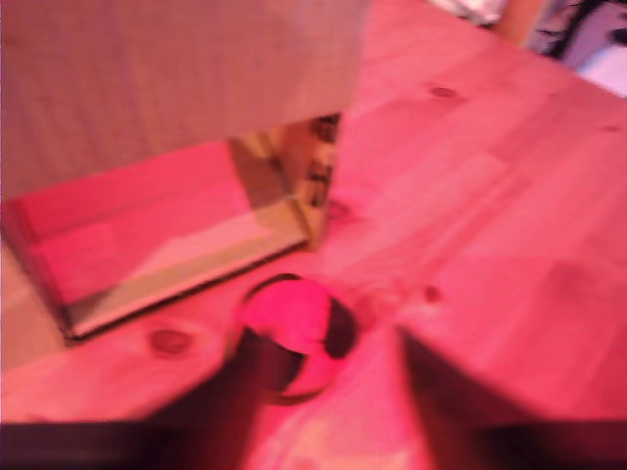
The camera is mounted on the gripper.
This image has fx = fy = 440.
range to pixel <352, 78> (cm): 19.8
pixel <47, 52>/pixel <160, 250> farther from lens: pixel <160, 250>
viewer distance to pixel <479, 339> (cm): 24.8
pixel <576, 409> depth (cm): 22.7
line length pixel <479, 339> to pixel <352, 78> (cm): 15.6
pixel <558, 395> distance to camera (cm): 23.1
